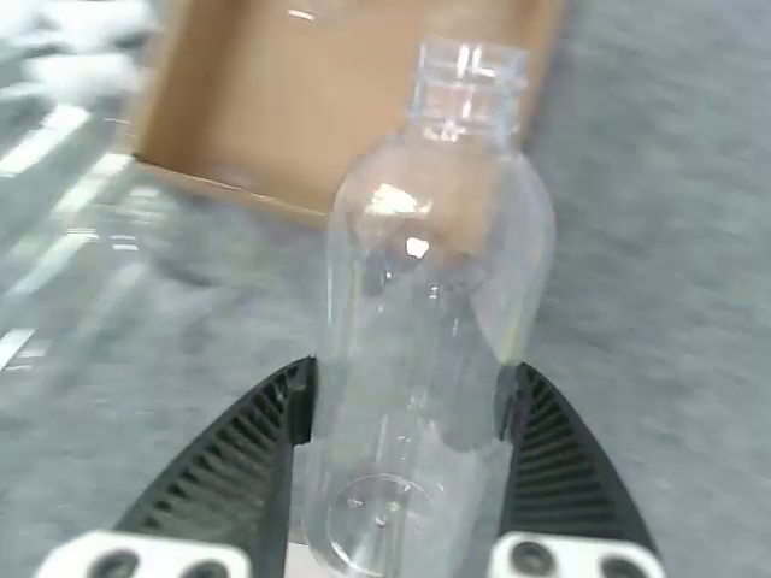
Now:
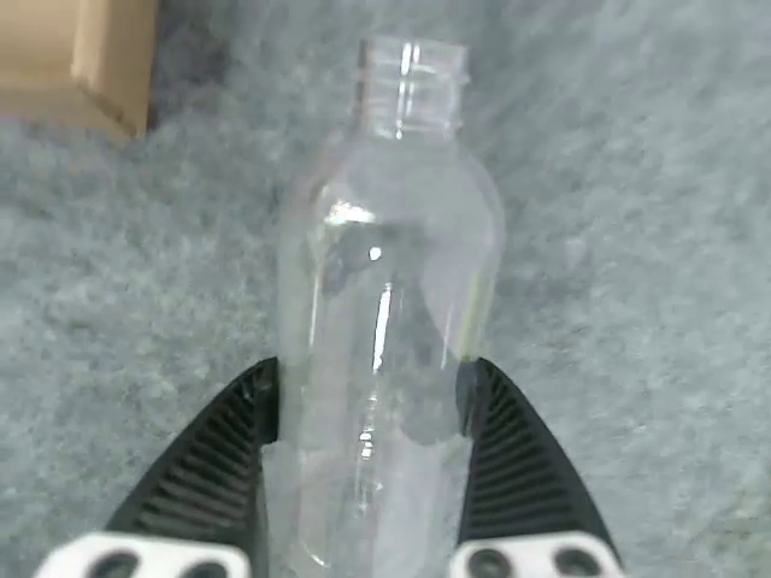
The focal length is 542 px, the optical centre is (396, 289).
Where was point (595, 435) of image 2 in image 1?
[698, 482]
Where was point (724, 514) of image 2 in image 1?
out of view
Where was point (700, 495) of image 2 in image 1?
out of view
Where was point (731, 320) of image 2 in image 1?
out of view
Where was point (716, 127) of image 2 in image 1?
out of view
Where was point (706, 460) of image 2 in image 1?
out of view
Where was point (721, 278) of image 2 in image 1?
out of view
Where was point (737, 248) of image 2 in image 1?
out of view
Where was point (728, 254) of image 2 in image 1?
out of view
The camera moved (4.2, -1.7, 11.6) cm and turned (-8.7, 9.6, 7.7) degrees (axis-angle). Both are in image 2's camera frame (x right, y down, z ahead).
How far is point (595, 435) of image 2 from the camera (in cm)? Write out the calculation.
Match in image 1: (698, 482)
Lens distortion: small
With the camera's turn undone = (698, 482) rotated by (8.7, -9.6, -7.7) degrees = (595, 351)
Parallax in y = 351 − 435 = -84 px
Pixels from centre = 351 − 289 = 62 px
Depth = (focal length × move down − pixels from centre × move ahead) / parallax = (542 × (-1.7) − 62 × 11.6) / (-84) = (-921.4 − 719.2) / (-84) = -1640.6 / (-84) = 19.5 cm
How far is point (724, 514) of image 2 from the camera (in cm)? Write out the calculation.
Match in image 1: out of view, so can't triangulate
Depth by eye ≈ 22.0 cm
